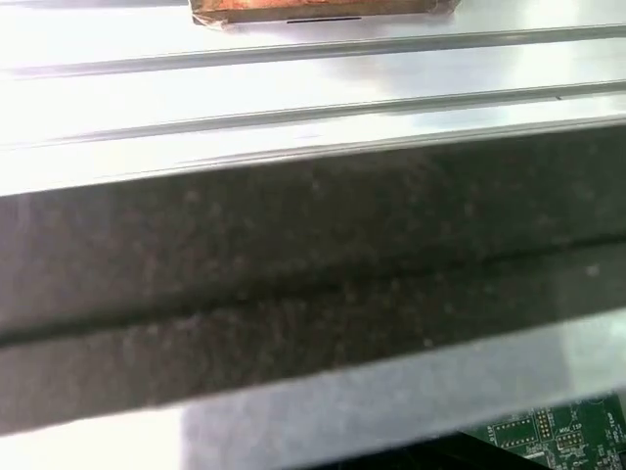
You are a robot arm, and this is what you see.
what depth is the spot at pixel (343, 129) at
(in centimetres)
21.7
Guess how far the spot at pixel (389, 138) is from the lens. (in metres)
0.219
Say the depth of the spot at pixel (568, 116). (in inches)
9.3
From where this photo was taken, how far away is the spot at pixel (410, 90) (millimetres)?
225
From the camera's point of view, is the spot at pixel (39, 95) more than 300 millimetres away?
no
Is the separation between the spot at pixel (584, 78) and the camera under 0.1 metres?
no
